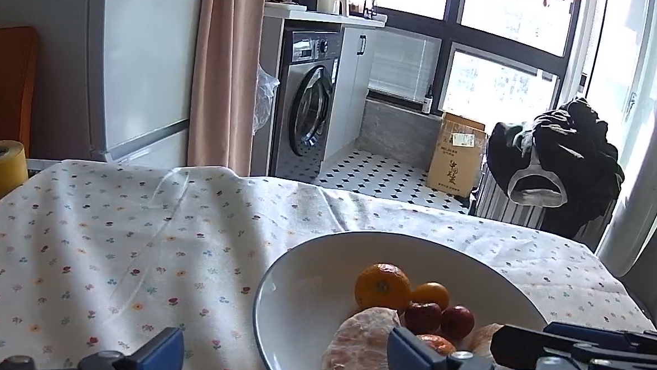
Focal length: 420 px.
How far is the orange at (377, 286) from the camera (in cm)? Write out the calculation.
Real size ≈ 3.9 cm
Opposite edges: (354, 286), (409, 286)
Apparent size = 409 − 354 = 55 px
Distance from the camera = focal length × real size ÷ apparent size = 420 × 3.9 ÷ 55 = 29.8 cm
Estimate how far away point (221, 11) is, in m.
1.015
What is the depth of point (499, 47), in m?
2.181
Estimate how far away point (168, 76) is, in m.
0.992
